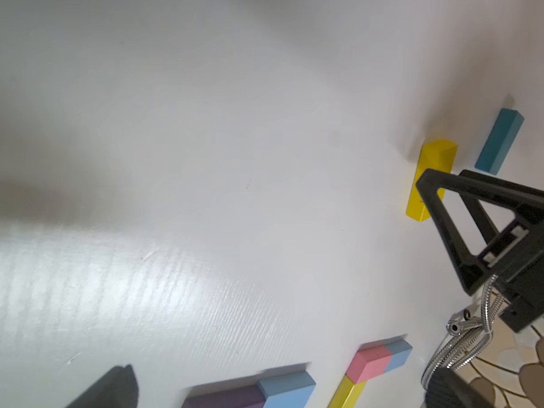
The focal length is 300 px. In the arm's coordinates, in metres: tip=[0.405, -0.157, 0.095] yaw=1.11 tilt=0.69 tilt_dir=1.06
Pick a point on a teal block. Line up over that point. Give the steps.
Teal block: pixel (498, 141)
Where the gripper would land: (184, 262)
Gap right in the picture: about 0.318 m
Gap up in the picture: about 0.003 m
Picture right, in the arm's axes = (cos(yaw), sin(yaw)) = (cos(1.11), sin(1.11)) = (0.445, 0.896)
Picture up, in the arm's axes = (-sin(yaw), cos(yaw)) = (-0.896, 0.445)
Move = gap right * picture right + gap up * picture up = 0.318 * (0.445, 0.896) + 0.003 * (-0.896, 0.445) = (0.139, 0.286) m
Target = tip + move = (0.405, -0.157) + (0.139, 0.286) = (0.544, 0.129) m
Distance to move = sqrt(0.139^2 + 0.286^2) = 0.318 m
Lined up already (within 0.02 m)? 0.318 >= 0.02, so no
